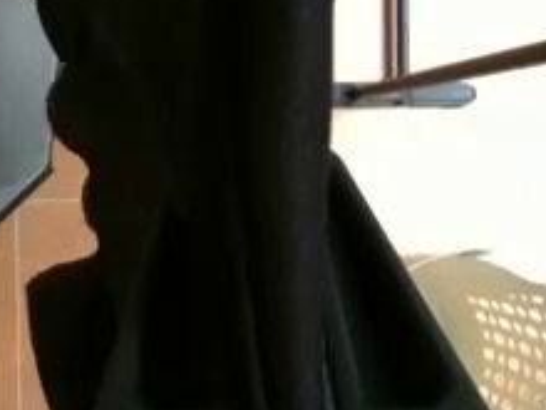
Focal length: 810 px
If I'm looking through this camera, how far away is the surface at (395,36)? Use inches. 51.4 inches
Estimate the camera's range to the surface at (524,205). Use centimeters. 138.2 centimeters
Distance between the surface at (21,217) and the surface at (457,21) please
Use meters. 0.764 meters
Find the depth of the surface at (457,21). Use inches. 52.4 inches
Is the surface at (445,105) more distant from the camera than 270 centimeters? nope
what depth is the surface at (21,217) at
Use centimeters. 117.3 centimeters
